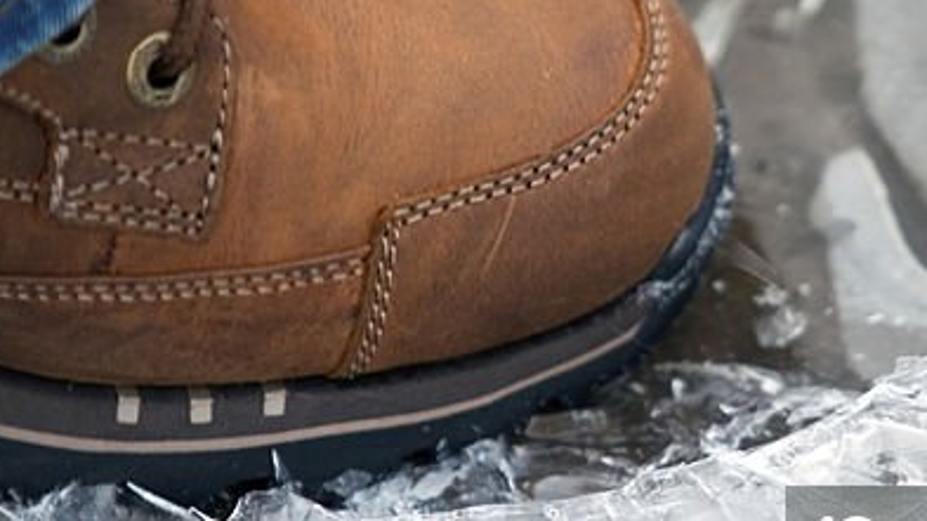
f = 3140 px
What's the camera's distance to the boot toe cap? 20.1in.
